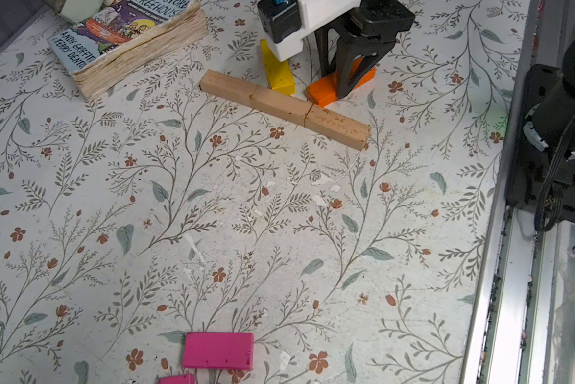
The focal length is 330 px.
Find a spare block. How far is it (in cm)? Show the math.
Position in the image: (216, 349)
Edge pixels: (184, 349), (253, 352)
Size in the image = √((253 - 184)² + (352 - 349)²) = 69 px
True size ≈ 6.1 cm
Distance from the camera = focal length × true size / size in the image = 330 × 6.1 / 69 = 29.2 cm
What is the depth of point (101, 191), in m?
0.38
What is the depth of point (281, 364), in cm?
29.3
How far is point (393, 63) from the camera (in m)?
0.43
